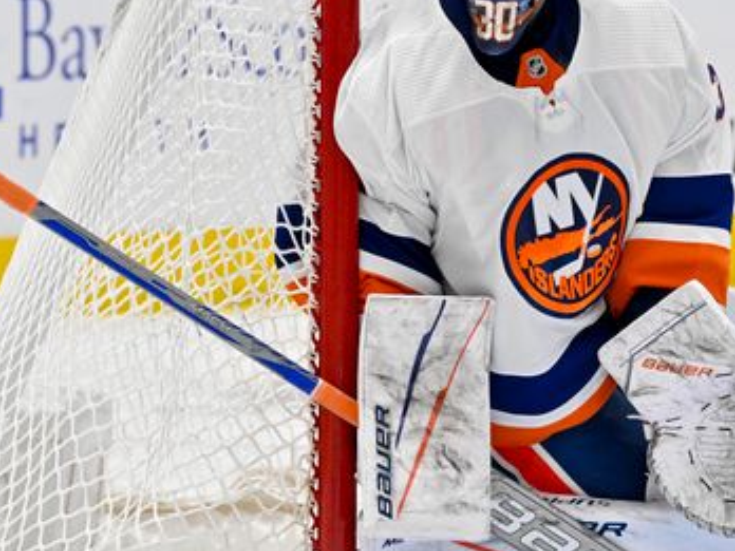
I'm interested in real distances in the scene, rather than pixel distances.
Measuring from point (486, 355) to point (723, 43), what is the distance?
26.8ft

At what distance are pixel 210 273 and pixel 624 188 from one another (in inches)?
28.8

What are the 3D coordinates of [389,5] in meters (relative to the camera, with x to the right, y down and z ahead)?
(0.03, -0.31, 7.15)

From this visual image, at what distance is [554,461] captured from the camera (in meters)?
6.69

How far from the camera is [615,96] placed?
6.44 meters

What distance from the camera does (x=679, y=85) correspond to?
21.3 ft

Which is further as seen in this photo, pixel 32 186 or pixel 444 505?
pixel 32 186

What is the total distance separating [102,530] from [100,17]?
6232 mm

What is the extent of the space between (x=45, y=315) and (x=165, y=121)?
10.9 inches

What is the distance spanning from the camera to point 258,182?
22.6 ft

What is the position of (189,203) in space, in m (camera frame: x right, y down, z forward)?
(-0.20, -0.08, 7.01)

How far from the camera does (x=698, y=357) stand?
642cm

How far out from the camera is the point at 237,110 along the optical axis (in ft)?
22.7

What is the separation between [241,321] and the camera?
7102 millimetres

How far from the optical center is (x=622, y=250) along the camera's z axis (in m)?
6.60

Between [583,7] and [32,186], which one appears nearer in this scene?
[583,7]

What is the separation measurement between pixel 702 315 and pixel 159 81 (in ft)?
2.77

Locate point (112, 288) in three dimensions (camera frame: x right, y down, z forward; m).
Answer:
(-0.29, 0.01, 7.15)

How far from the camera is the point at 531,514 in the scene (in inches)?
259

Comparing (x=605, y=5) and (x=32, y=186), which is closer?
(x=605, y=5)

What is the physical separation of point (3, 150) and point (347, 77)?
6368mm
